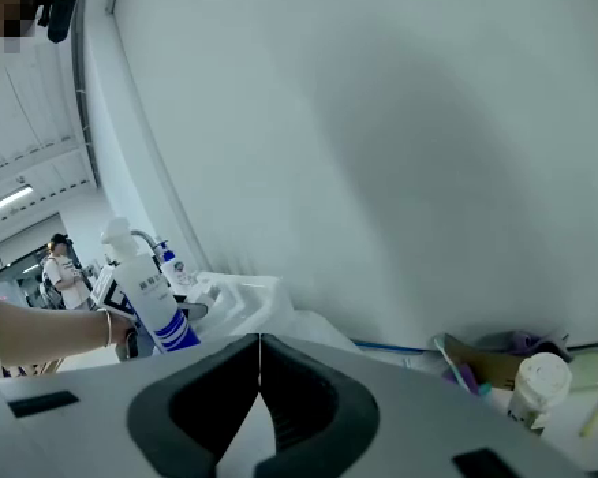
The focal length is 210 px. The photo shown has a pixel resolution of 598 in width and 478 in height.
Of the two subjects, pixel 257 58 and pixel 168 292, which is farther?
pixel 257 58

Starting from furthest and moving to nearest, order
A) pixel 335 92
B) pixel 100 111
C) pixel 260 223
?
pixel 100 111 > pixel 260 223 > pixel 335 92

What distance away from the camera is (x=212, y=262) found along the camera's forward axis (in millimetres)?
950

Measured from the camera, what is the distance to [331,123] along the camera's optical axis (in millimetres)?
362

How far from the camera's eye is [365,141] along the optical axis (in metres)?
0.346

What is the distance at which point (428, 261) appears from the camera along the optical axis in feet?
1.230

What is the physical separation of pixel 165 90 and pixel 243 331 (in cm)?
88.5

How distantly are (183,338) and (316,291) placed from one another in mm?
403

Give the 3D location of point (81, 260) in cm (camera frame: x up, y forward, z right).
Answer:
(-45.4, 269.3, -421.5)

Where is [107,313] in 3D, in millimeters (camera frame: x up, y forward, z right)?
(-124, 233, -300)

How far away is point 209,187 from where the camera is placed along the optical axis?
683mm

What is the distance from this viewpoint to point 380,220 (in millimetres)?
397

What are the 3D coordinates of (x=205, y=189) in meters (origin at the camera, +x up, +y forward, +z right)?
(0.188, 0.703, -0.345)

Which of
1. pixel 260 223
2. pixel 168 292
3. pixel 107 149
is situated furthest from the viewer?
pixel 107 149

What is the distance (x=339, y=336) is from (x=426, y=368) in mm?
293

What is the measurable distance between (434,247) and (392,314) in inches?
7.76

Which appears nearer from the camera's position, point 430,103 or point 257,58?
point 430,103

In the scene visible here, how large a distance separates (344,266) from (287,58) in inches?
18.53

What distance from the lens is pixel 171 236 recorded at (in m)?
0.847

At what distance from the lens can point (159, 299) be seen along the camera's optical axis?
228 millimetres

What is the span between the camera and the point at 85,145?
174.6 centimetres

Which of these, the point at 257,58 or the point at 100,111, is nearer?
the point at 257,58

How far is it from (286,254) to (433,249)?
0.373m
